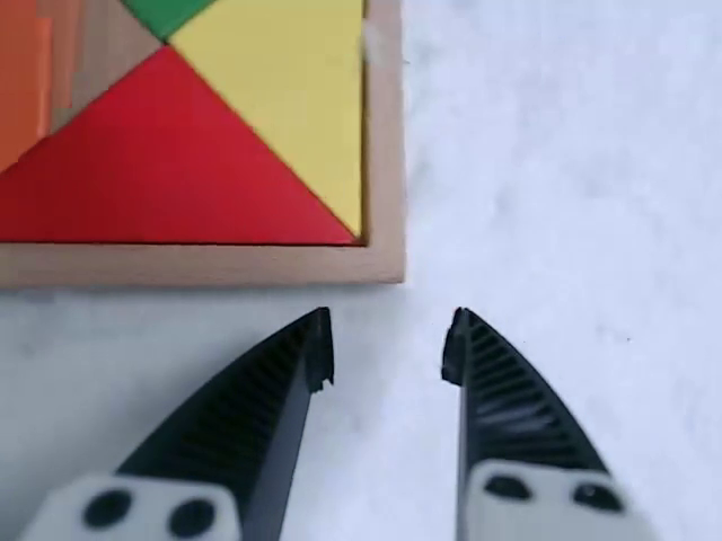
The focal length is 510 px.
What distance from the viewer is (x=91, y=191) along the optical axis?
4.73 inches

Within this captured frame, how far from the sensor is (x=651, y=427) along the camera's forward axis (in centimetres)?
14.8

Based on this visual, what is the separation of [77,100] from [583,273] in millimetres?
140

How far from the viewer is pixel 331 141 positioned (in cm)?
13.3

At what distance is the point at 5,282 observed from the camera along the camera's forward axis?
0.114m

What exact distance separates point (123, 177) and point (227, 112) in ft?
0.097

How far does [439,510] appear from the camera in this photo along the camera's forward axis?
13.5cm

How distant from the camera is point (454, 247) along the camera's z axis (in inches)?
5.55

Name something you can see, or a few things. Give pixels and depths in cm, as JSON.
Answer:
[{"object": "yellow triangle", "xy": [299, 91], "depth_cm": 13.2}, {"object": "red triangle", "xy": [170, 169], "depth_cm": 12.4}]

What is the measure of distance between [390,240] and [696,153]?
0.102m

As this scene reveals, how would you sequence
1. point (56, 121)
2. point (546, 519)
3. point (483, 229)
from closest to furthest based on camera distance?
point (546, 519), point (56, 121), point (483, 229)

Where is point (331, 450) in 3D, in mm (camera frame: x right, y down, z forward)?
(-11, 46, 131)

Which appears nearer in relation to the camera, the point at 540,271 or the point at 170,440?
the point at 170,440

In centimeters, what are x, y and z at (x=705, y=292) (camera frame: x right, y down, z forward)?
(10.1, 0.7, 15.5)

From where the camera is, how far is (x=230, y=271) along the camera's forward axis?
125 mm

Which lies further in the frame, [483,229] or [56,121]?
[483,229]

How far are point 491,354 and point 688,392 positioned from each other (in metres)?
0.080

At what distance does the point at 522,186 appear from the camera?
146 millimetres
